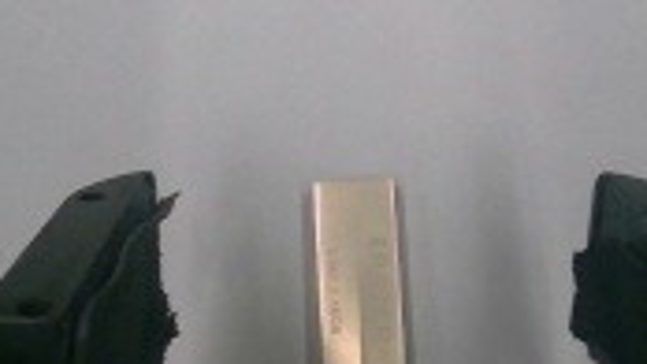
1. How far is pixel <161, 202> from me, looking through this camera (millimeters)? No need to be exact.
about 124 mm
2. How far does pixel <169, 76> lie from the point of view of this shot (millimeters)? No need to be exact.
about 130 mm
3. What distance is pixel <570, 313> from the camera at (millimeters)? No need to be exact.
about 120 mm
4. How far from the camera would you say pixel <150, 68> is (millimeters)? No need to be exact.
about 130 mm
